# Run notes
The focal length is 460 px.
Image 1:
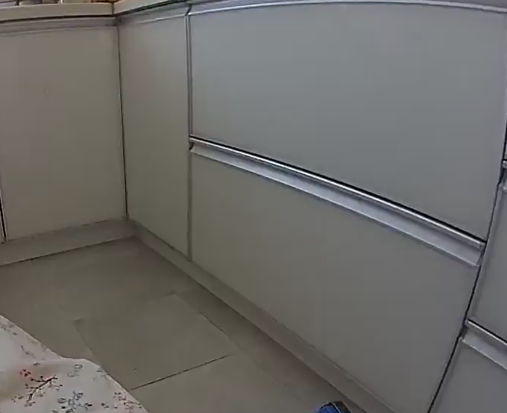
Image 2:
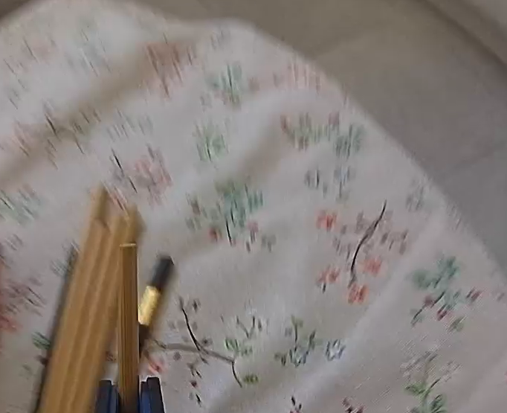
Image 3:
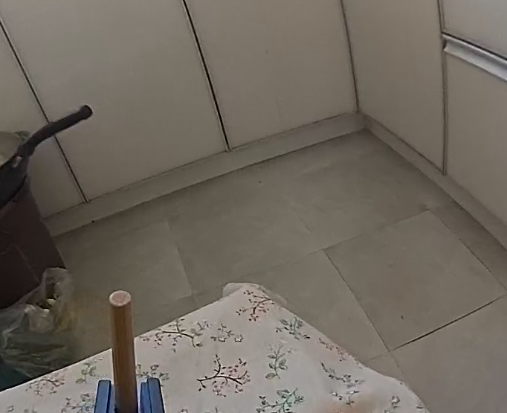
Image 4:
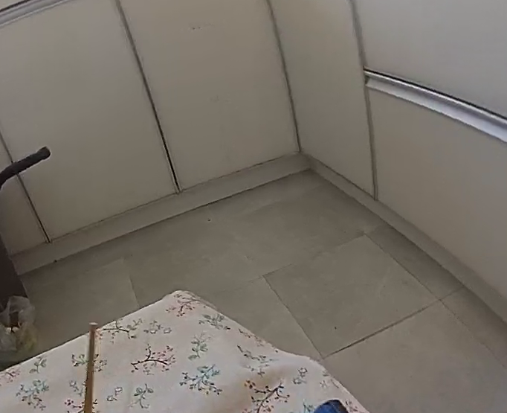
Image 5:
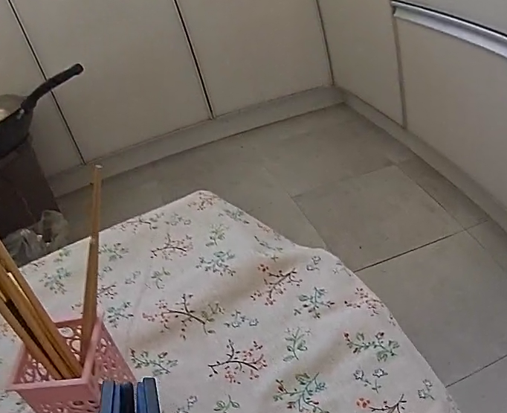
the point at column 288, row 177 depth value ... 117.1 cm
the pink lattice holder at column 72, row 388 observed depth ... 30.4 cm
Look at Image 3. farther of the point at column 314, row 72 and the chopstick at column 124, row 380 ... the point at column 314, row 72
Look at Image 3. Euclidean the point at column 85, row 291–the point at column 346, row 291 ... 58.8 cm
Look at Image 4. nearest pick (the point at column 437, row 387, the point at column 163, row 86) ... the point at column 437, row 387
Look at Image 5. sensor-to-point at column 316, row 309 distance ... 45.5 cm
